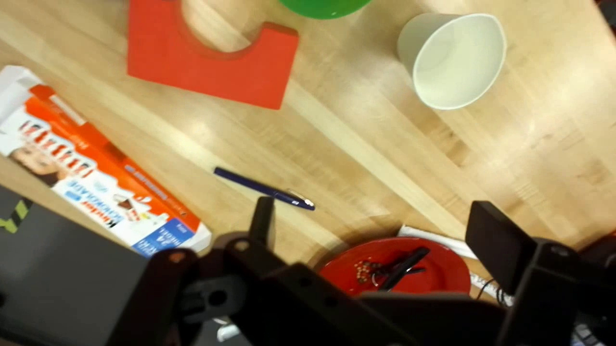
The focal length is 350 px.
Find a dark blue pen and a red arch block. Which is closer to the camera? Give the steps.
Dark blue pen: at (264, 189), depth ≈ 45.6 cm
Red arch block: at (207, 72), depth ≈ 34.6 cm
Compare the depths: 34.6 < 45.6
Closer to the camera: red arch block
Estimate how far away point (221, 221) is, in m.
0.492
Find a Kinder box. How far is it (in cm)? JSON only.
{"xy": [106, 178], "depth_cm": 41.6}
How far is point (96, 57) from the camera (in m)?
0.364
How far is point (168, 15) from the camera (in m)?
0.319
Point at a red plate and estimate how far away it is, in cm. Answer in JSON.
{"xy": [450, 262], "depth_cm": 53.6}
